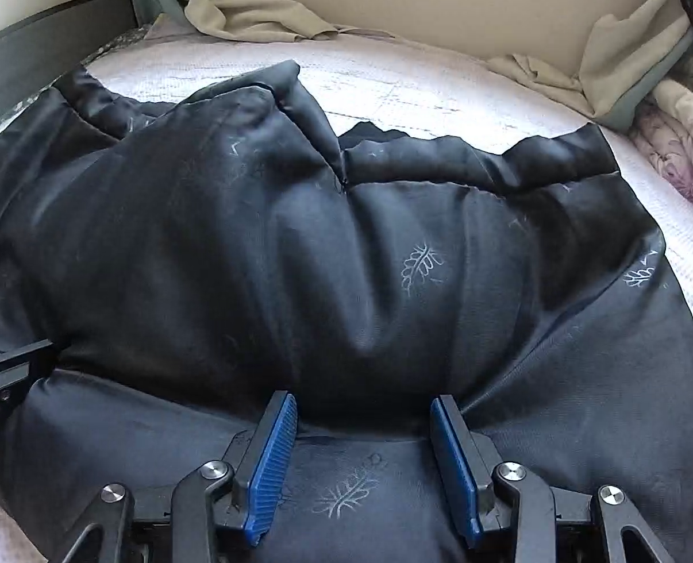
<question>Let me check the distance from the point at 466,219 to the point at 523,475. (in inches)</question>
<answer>That's roughly 3.8 inches.</answer>
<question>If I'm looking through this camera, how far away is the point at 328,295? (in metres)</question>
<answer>It's 0.114 metres away.</answer>
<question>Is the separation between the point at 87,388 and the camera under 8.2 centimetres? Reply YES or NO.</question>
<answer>NO</answer>
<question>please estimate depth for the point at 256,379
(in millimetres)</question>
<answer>Its depth is about 114 millimetres.</answer>
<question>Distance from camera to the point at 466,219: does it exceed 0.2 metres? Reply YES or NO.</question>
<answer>NO</answer>
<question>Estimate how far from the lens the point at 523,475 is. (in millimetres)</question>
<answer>I'd estimate 67 millimetres.</answer>
